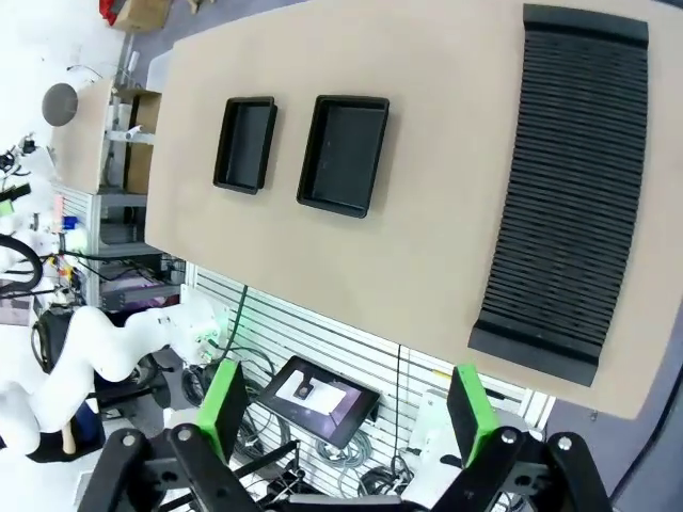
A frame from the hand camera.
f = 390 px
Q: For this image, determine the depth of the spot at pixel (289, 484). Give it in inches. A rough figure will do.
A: It's 37 in away.
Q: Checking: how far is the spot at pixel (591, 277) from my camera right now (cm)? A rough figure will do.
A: It's roughly 41 cm from the lens.
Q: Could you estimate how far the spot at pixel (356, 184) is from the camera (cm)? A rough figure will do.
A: Depth: 61 cm.
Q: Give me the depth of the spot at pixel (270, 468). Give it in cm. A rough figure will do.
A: 97 cm or so.
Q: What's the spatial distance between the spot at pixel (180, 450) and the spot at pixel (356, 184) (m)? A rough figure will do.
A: Best guess: 0.56 m.
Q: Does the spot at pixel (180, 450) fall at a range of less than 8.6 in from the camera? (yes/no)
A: yes
